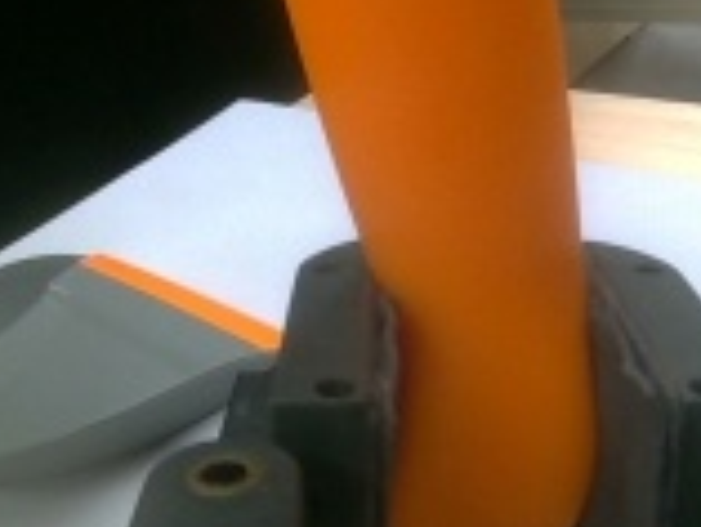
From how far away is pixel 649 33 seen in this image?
2.123 meters

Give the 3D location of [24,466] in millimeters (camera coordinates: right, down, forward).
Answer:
(-120, 75, 364)

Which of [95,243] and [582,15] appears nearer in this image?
[95,243]

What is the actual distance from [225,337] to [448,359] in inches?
13.15

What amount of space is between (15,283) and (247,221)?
122mm

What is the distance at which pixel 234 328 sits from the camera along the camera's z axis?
1.398ft

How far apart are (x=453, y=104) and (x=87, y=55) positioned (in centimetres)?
97.4

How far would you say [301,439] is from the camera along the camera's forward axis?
0.073 metres

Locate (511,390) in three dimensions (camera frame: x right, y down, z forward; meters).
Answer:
(0.015, 0.012, 0.091)

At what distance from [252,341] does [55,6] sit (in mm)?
677

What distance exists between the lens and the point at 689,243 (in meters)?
0.386

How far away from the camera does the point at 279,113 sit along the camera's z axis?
0.632 m

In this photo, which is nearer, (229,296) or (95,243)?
(229,296)

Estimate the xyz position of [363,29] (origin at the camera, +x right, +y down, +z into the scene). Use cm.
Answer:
(0.1, -2.0, 8.2)

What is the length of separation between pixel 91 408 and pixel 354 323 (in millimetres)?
345

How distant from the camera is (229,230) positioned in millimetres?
518

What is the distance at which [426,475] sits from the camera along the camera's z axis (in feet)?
0.302

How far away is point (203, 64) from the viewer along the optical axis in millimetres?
1088

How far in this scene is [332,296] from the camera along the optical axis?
0.091 metres

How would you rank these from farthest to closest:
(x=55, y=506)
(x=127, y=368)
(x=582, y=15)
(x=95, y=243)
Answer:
1. (x=582, y=15)
2. (x=95, y=243)
3. (x=127, y=368)
4. (x=55, y=506)

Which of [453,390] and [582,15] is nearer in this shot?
[453,390]

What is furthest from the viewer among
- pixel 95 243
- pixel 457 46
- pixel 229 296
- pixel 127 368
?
pixel 95 243
